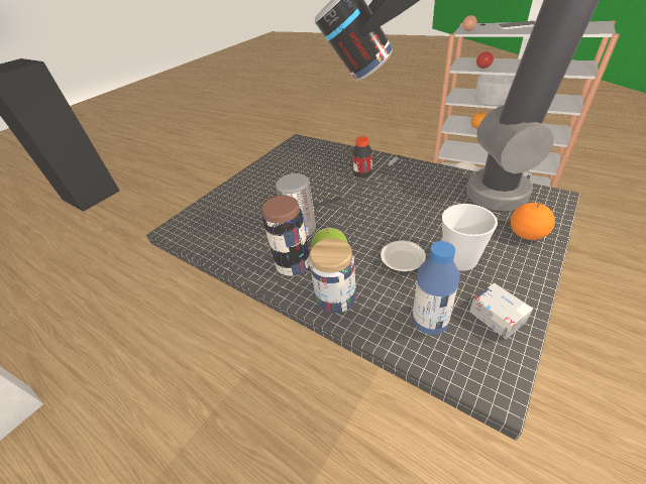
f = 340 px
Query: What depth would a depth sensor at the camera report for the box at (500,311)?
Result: ~49.7 centimeters
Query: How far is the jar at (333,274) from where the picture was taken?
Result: ~50.2 centimeters
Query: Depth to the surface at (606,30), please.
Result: ~129.0 centimeters
